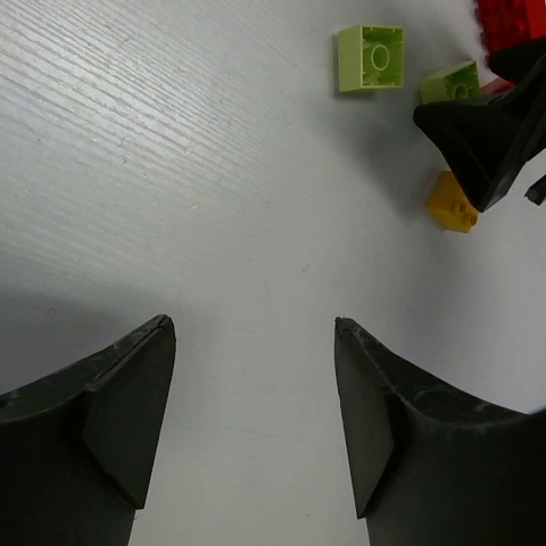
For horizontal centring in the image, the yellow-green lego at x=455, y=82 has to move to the left.
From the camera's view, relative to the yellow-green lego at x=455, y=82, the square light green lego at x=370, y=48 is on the left.
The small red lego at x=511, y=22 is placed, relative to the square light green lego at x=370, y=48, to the right in this shot.
